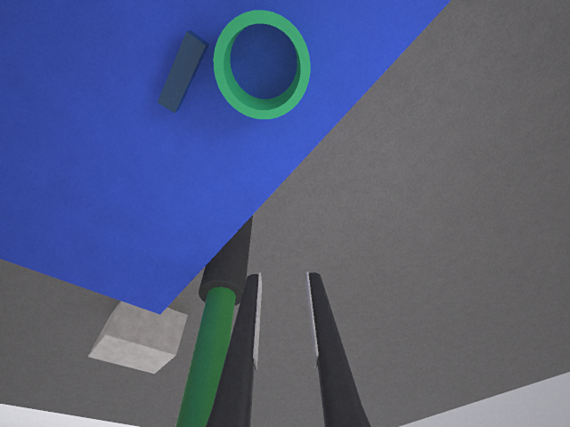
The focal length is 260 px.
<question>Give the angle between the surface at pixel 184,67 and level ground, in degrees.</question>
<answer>0</answer>
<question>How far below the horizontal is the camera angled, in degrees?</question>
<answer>53</answer>
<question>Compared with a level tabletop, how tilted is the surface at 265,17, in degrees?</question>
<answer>0</answer>
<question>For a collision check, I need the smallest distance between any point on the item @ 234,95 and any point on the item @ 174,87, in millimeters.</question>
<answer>14</answer>
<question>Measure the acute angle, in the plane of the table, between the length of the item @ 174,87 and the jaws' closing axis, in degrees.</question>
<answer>54</answer>
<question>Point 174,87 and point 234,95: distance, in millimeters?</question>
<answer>75</answer>
